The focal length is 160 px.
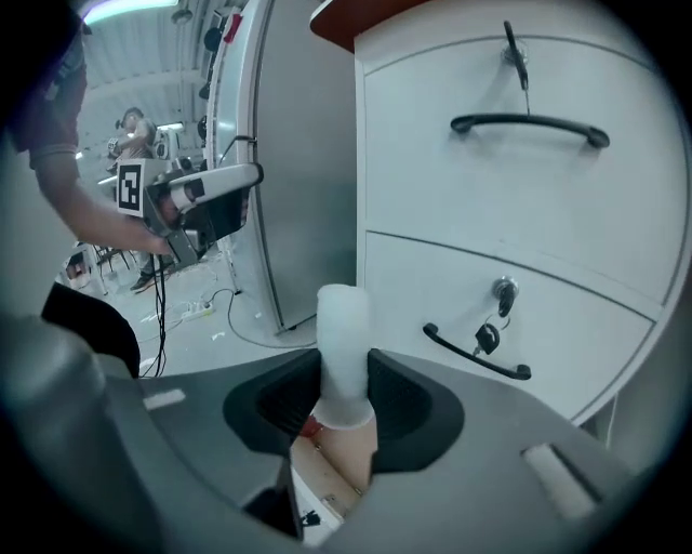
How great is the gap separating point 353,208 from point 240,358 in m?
0.772

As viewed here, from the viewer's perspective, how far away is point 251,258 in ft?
1.461

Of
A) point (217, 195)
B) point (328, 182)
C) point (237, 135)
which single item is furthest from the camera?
point (328, 182)

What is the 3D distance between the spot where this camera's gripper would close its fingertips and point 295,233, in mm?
492

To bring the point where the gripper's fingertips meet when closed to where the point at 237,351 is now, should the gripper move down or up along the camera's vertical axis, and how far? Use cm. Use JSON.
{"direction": "down", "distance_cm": 25.7}

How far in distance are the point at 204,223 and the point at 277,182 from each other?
0.336m

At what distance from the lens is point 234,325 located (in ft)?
2.198

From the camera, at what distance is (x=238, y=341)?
0.590 metres

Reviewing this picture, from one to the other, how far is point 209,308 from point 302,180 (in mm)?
810

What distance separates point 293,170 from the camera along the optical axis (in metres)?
0.450

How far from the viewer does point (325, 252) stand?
2.171 feet

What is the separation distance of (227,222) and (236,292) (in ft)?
3.013

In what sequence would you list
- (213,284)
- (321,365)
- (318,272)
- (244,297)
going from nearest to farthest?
(321,365)
(318,272)
(244,297)
(213,284)

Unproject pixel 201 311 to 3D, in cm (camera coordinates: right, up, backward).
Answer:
(-76.6, -20.1, -69.5)

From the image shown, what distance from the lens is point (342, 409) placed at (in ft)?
0.311

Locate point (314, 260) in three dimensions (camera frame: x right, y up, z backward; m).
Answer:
(-0.121, 0.051, -0.626)

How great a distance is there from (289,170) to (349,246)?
41.7 cm

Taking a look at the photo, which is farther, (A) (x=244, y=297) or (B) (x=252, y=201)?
(A) (x=244, y=297)

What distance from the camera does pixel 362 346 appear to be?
10.2 cm

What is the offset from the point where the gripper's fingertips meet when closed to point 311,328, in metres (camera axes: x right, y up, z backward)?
(-0.137, -0.185, -0.571)

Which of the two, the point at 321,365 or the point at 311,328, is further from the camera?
the point at 311,328

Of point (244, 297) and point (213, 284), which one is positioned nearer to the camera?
point (244, 297)

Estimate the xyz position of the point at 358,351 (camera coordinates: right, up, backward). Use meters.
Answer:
(0.009, -0.051, -0.101)

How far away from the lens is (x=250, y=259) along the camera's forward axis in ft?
1.465

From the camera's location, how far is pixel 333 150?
1.726 feet

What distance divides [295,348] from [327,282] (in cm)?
30.3
